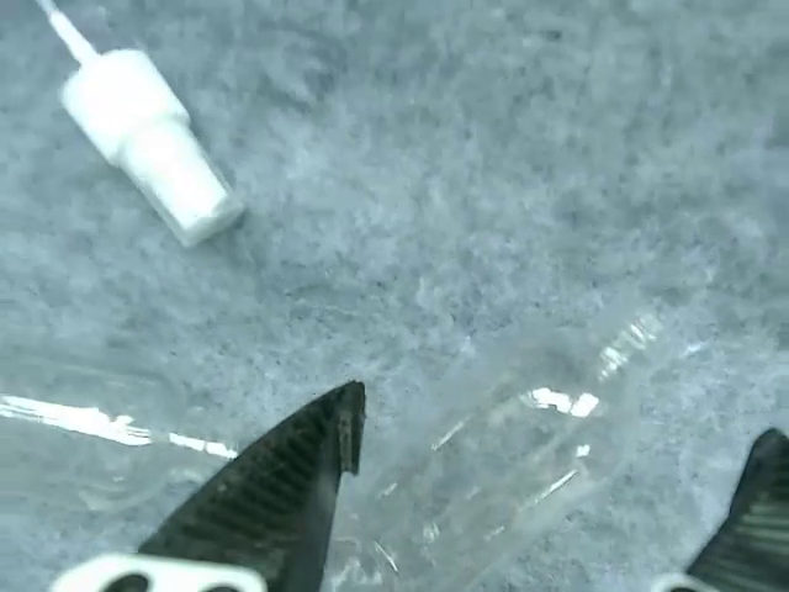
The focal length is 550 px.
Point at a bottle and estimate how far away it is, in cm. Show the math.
Location: (540, 434)
Opposite edges: (456, 413), (550, 523)
Size in pixels = sqrt((550 - 456)^2 + (523 - 413)^2) = 145 px
True size ≈ 4.5 cm
Depth = focal length * true size / size in pixels = 550 * 4.5 / 145 = 17.1 cm
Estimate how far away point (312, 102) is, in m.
0.139
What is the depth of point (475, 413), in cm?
16.0
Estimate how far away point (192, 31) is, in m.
0.137
